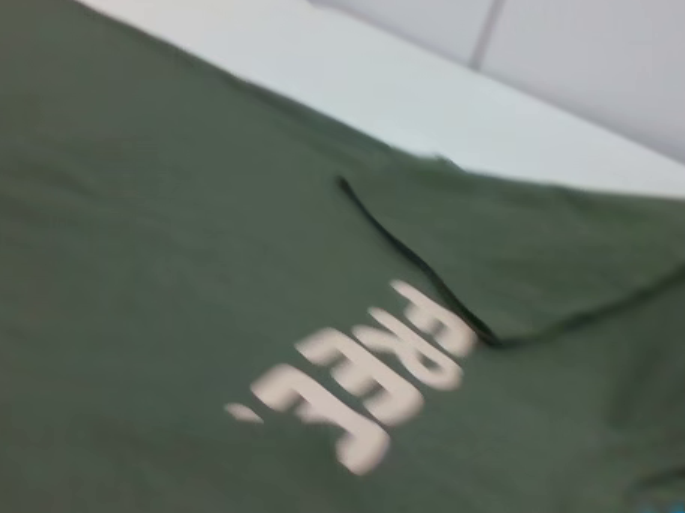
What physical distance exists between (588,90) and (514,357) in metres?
0.50

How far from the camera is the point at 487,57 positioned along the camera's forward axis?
0.93 meters

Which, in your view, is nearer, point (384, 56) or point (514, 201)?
point (514, 201)

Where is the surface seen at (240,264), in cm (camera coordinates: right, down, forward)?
(-5.1, 0.4, 45.8)

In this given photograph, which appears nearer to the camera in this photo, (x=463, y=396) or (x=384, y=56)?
(x=463, y=396)

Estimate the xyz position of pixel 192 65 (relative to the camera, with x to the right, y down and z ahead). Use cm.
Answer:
(-11.0, -14.0, 67.1)

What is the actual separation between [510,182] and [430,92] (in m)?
0.19

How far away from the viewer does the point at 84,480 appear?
0.30 meters

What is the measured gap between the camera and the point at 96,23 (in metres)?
0.71

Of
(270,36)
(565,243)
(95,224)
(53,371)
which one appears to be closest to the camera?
(53,371)

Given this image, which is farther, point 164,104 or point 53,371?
point 164,104

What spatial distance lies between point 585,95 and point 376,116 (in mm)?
268

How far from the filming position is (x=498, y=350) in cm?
46.3

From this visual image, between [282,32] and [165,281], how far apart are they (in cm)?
47.8

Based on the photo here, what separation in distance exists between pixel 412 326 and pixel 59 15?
0.41 metres

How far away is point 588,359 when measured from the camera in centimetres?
48.4

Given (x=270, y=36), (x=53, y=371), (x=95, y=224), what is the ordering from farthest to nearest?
(x=270, y=36), (x=95, y=224), (x=53, y=371)

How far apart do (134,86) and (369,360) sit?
30.3 cm

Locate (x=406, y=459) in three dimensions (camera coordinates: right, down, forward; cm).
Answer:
(2.6, 8.1, 36.4)

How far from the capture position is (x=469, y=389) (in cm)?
42.4

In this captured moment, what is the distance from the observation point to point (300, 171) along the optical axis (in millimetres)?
576

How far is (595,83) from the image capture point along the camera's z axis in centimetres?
88.8

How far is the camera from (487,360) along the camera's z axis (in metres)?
0.45
